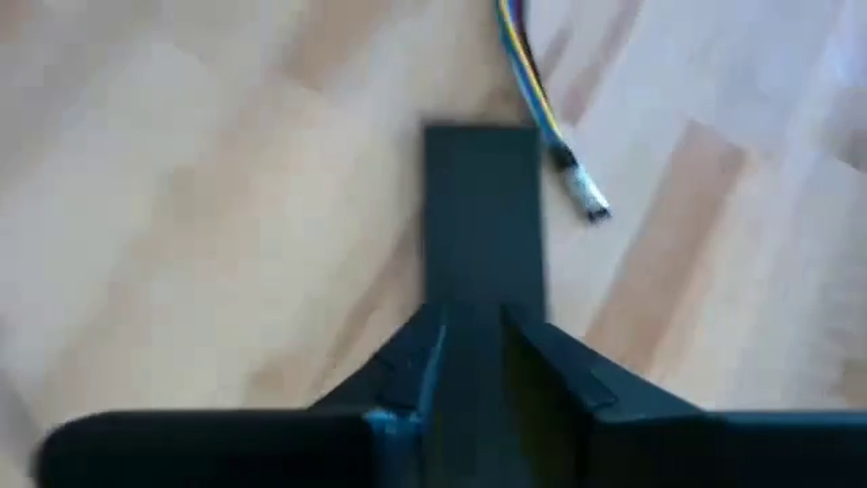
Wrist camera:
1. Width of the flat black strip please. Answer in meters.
0.047 m.
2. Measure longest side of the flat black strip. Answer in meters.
0.069 m.
